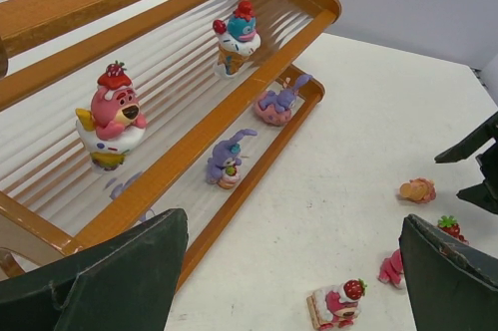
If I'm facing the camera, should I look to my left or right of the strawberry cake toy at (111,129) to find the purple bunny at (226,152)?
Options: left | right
left
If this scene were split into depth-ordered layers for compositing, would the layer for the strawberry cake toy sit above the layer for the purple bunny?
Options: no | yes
yes
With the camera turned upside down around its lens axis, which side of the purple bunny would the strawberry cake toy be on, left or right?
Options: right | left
right
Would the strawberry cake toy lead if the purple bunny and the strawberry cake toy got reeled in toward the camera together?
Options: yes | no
yes
